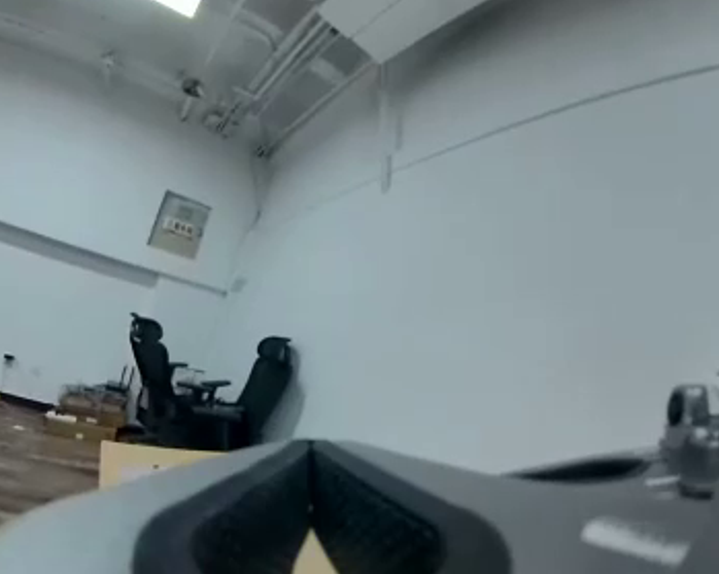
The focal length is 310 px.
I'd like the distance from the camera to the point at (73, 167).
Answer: 1758 mm
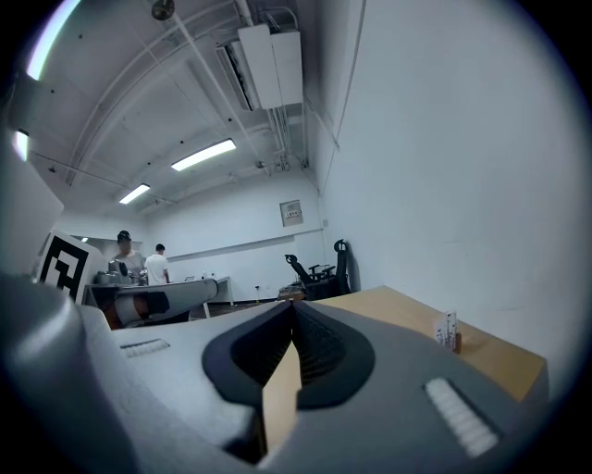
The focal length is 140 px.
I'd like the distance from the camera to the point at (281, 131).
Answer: 2050 mm
